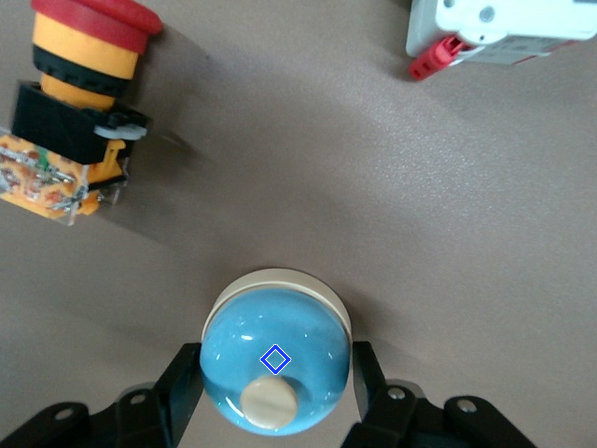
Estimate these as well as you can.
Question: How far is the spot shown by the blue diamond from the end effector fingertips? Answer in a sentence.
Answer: The spot shown by the blue diamond is located 45 mm from the end effector's fingertips.

